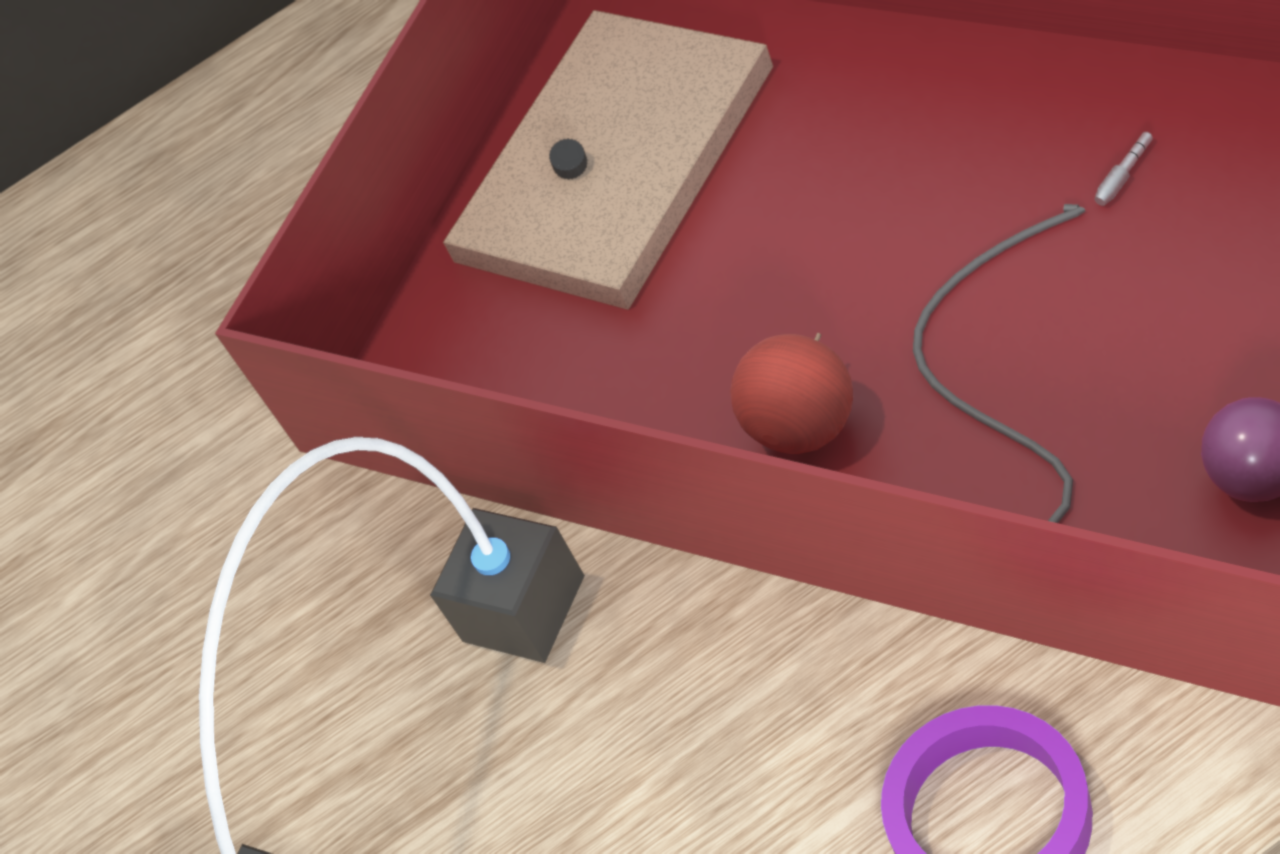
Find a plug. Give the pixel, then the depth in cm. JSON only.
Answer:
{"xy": [1121, 172], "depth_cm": 122.4}

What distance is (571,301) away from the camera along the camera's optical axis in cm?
129.3

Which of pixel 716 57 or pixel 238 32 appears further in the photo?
pixel 238 32

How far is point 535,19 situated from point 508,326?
9.40 inches

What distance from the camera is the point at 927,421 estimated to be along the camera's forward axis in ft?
3.861

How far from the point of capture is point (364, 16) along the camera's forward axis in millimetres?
1490

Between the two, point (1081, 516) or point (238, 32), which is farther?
point (238, 32)

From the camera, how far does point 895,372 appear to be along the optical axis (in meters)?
1.201

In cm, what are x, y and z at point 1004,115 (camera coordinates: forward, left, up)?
(128.3, -21.6, 18.4)

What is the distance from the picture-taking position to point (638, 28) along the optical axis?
4.517ft

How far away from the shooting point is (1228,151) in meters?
1.224

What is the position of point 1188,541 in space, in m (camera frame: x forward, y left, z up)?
(1.094, -0.277, -0.058)

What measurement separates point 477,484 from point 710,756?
0.716 feet

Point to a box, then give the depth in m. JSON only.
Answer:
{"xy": [634, 146], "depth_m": 1.320}

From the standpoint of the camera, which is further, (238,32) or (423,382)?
(238,32)

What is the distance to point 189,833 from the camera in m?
1.160

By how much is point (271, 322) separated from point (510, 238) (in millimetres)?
161

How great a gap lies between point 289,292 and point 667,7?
1.116 ft

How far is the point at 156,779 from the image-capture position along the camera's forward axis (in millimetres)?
1185
